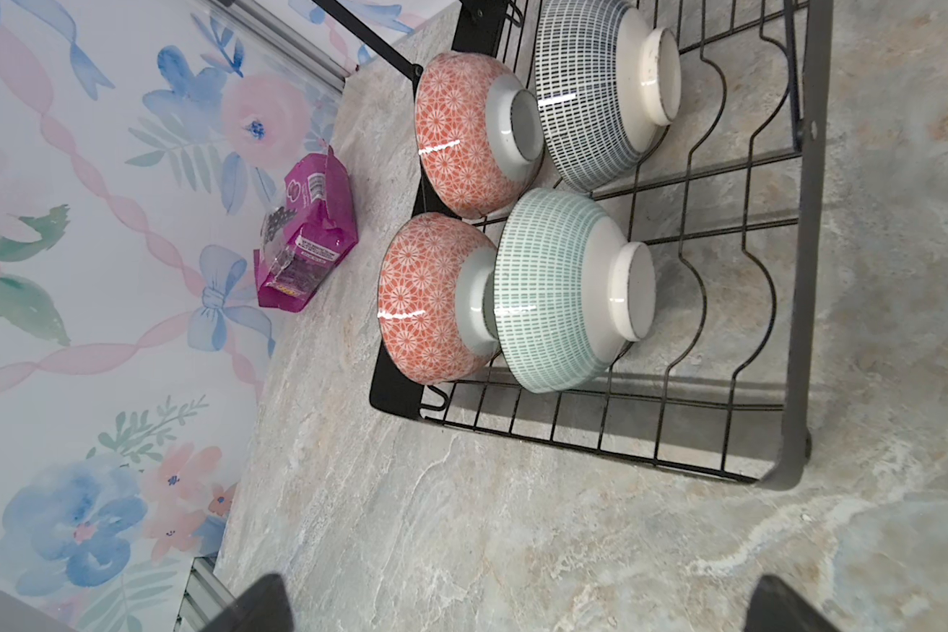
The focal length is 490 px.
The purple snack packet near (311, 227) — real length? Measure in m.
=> That's around 0.195m.
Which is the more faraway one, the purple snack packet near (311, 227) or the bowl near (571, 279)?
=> Looks like the purple snack packet.
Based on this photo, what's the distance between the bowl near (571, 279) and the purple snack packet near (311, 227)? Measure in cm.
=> Around 44.1cm, point to point.
